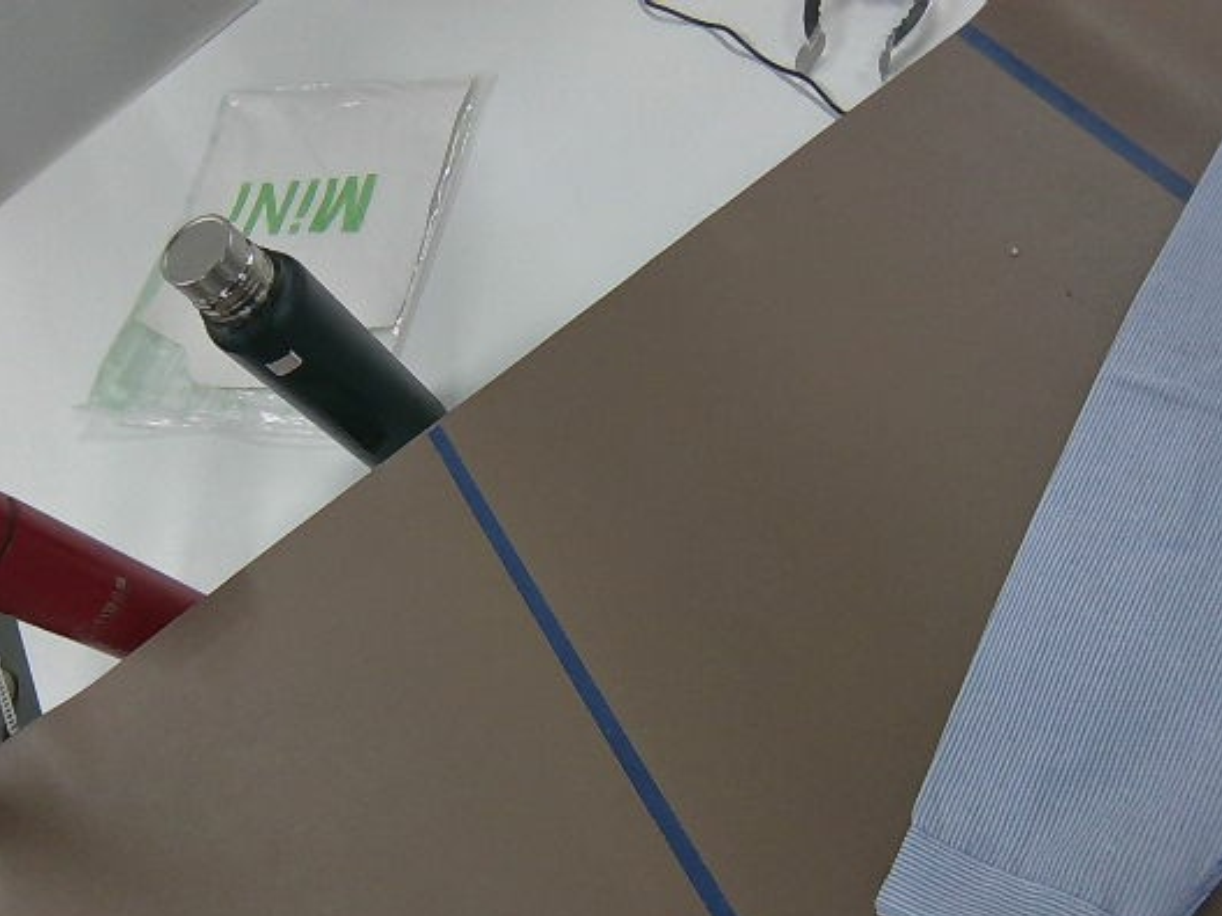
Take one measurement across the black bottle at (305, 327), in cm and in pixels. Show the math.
True span ≈ 6.8 cm
Edges: (256, 377), (335, 298)
Span in the image = sqrt((335 - 256)^2 + (377 - 298)^2) = 112 px
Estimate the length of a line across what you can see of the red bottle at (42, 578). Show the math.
True span ≈ 6.0 cm
Edges: (22, 619), (68, 528)
Span in the image = sqrt((68 - 22)^2 + (619 - 528)^2) = 102 px
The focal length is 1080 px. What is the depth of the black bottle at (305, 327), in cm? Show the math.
Distance = focal length * true span / span in the image = 1080 * 6.8 / 112 = 65.6 cm
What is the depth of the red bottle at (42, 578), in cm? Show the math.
Distance = focal length * true span / span in the image = 1080 * 6.0 / 102 = 63.5 cm
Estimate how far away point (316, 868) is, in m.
0.573
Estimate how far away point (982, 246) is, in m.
0.585
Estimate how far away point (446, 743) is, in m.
0.576
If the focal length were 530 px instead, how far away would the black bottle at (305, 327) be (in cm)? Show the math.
Distance = focal length * true span / span in the image = 530 * 6.8 / 112 = 32.2 cm
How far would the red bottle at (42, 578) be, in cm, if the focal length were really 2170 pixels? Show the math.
Distance = focal length * true span / span in the image = 2170 * 6.0 / 102 = 127.6 cm
